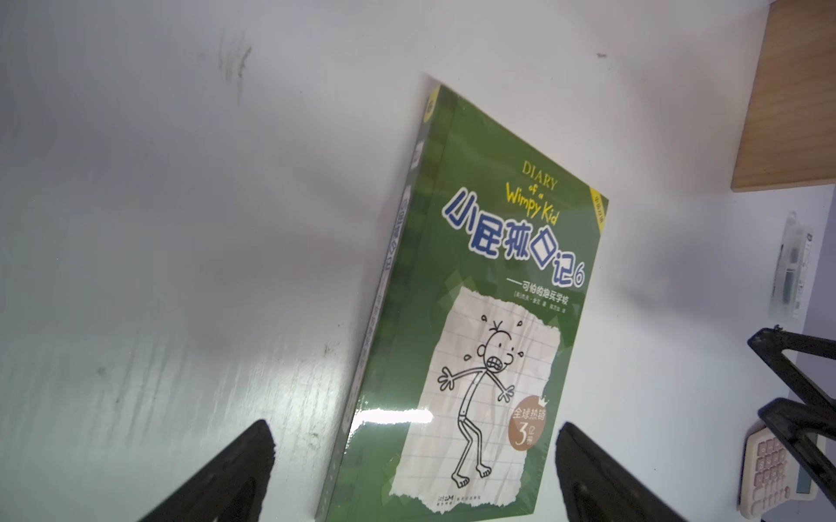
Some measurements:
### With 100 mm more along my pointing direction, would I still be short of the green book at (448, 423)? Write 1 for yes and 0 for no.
0

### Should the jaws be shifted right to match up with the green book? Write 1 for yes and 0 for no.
1

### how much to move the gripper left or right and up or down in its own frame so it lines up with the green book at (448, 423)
right 19 mm, down 60 mm

